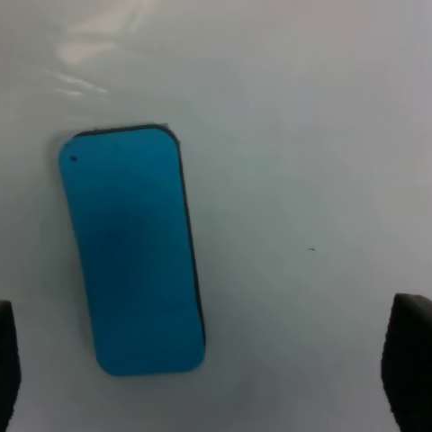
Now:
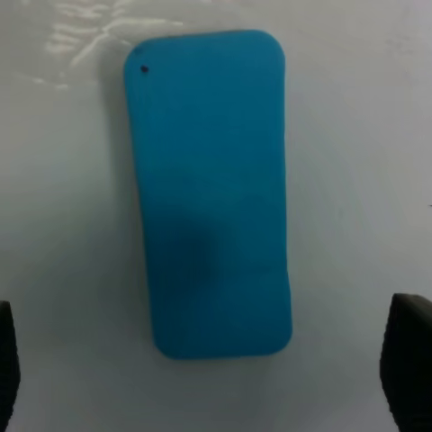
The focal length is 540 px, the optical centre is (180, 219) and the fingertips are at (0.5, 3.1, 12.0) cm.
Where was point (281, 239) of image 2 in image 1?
[189, 283]
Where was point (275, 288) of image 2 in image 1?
[187, 320]
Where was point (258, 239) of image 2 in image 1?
[172, 283]
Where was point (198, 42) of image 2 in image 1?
[112, 138]
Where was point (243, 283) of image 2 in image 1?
[163, 317]
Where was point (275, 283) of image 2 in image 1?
[187, 316]
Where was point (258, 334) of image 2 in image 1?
[177, 356]
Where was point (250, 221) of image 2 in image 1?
[165, 269]
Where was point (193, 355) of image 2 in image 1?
[128, 372]
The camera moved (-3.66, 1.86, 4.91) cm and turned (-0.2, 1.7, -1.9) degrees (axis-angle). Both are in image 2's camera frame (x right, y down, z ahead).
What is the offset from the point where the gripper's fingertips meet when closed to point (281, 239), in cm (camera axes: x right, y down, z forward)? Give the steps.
Same point in image 1: (189, 283)
Lens distortion: small
With the camera's turn undone = (189, 283) rotated by (0.2, -1.7, 1.9) degrees = (171, 281)
Shift in x = 171 - 281 = -110 px
Pixels from centre = 171 - 180 = -9 px
Depth = (focal length * move right - pixels from centre * move ahead) / shift = (540 * (-3.66) - (-9) * 4.91) / (-110) = (-1976.4 - (-44.19)) / (-110) = -1932.21 / (-110) = 17.6 cm
Right of the camera = (x - centre x) * depth / focal length = (281 - 180) * 17.6 / 540 = 3.3 cm
Down from the camera = (y - centre y) * depth / focal length = (239 - 219) * 17.6 / 540 = 0.7 cm
Offset = (right, down, depth) - fingertips = (3.3, 0.7, 17.6) - (0.5, 3.1, 12.0) = (2.8, -2.4, 5.6) cm
Is that point where the fingertips would close? no
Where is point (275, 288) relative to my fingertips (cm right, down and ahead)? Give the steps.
Same point in image 1: (187, 320)
Lens distortion: small
With the camera's turn undone = (187, 320) rotated by (0.2, -1.7, 1.9) degrees = (168, 318)
Shift in x = 168 - 275 = -107 px
Pixels from centre = 168 - 180 = -12 px
Depth = (focal length * move right - pixels from centre * move ahead) / shift = (540 * (-3.66) - (-12) * 4.91) / (-107) = (-1976.4 - (-58.92)) / (-107) = -1917.48 / (-107) = 17.9 cm
Right of the camera = (x - centre x) * depth / focal length = (275 - 180) * 17.9 / 540 = 3.1 cm
Down from the camera = (y - centre y) * depth / focal length = (288 - 219) * 17.9 / 540 = 2.3 cm
Offset = (right, down, depth) - fingertips = (3.1, 2.3, 17.9) - (0.5, 3.1, 12.0) = (2.6, -0.8, 5.9) cm
Is that point where the fingertips would close? no
